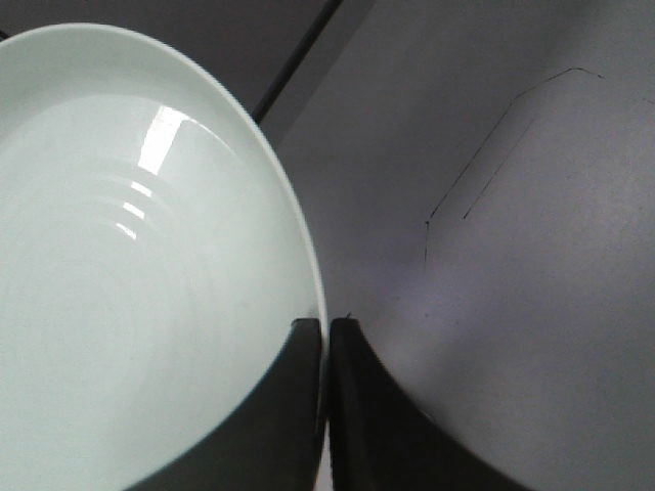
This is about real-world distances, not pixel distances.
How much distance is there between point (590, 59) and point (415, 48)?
388 mm

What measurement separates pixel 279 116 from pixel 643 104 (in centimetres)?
81.4

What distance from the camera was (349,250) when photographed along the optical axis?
1.144m

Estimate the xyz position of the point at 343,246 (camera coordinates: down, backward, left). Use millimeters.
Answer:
(40, -1149, -36)

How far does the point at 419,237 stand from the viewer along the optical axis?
3.653 ft

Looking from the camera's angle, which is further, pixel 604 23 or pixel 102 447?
pixel 604 23

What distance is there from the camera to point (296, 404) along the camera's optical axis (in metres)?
0.068

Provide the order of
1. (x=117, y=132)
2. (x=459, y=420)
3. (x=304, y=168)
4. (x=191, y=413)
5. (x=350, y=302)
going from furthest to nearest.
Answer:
(x=304, y=168)
(x=350, y=302)
(x=459, y=420)
(x=117, y=132)
(x=191, y=413)

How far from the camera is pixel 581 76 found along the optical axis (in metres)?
1.121

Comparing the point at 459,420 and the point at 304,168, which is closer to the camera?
the point at 459,420

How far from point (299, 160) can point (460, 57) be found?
1.477 ft

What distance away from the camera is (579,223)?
104.1cm

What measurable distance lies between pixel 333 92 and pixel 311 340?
47.84 inches

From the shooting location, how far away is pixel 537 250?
104.6 centimetres

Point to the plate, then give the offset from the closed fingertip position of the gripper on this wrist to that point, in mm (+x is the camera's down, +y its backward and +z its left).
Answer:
(133, 266), offset (-19, -27, 56)

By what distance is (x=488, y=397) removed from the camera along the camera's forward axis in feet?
3.246

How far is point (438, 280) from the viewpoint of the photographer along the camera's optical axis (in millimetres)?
1079

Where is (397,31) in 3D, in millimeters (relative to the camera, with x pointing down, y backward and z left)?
(-489, -1258, -173)
